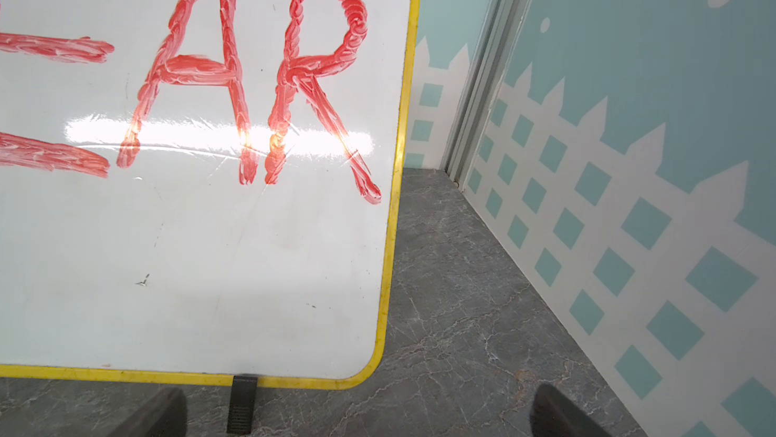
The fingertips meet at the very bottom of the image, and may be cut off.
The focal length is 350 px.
> Determine if the end effector, advanced 5in along its pointing direction, would still be short of the whiteboard at (x=57, y=261).
Options: No | Yes
No
> In image terms, is the whiteboard at (x=57, y=261) left of the end effector?
Options: No | Yes
Yes
